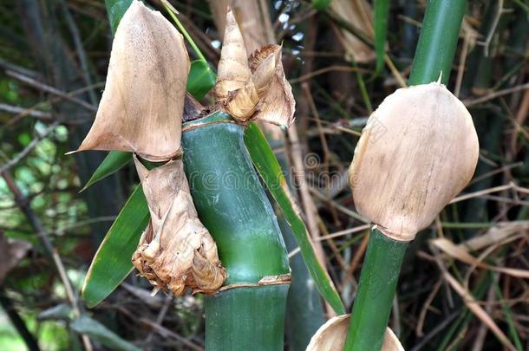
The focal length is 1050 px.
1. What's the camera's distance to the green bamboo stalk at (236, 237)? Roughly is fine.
81 centimetres
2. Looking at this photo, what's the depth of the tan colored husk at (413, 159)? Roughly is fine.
75 centimetres
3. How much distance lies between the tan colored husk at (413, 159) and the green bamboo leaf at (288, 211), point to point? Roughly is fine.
19 centimetres
